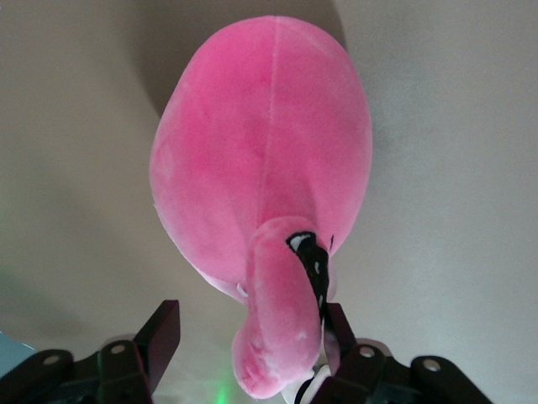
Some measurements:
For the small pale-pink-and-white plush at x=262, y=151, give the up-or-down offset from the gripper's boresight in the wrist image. 8.8 centimeters up.
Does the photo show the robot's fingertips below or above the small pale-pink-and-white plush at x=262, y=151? Below.
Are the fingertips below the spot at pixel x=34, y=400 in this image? No.
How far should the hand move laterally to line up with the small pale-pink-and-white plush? 0.6 centimeters right.
